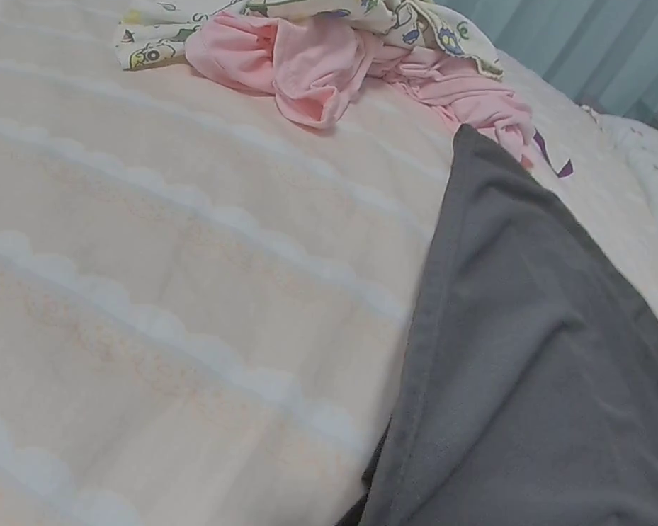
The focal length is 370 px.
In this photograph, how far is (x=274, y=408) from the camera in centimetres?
14.1

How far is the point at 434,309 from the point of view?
0.651 feet

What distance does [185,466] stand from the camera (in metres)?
0.11

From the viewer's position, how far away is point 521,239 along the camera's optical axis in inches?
11.75

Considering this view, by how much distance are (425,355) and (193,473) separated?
0.12m

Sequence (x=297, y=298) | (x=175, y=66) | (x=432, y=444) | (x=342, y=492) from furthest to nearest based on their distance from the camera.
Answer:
(x=175, y=66) > (x=297, y=298) > (x=432, y=444) > (x=342, y=492)

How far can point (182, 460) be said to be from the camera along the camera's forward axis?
0.366ft

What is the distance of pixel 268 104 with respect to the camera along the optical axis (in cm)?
29.0

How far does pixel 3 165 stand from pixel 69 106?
0.241 feet

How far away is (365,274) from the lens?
21.2cm

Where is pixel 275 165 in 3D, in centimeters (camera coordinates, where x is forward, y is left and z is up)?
(24.1, 3.2, 6.3)

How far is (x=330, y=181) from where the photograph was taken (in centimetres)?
25.2

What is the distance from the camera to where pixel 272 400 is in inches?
5.62

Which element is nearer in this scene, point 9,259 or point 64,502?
point 64,502

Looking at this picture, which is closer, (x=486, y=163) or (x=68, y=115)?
(x=68, y=115)

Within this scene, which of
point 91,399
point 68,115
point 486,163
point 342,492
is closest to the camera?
point 91,399

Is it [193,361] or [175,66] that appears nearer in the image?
[193,361]

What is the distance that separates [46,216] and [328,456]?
0.583 feet

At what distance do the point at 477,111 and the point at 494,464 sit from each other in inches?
13.34

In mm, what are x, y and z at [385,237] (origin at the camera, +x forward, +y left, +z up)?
(239, -34, 16)

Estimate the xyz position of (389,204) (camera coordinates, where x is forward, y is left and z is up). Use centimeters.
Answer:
(26.2, -4.1, 3.9)

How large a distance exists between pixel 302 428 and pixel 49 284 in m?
0.13

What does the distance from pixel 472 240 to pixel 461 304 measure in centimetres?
6.5
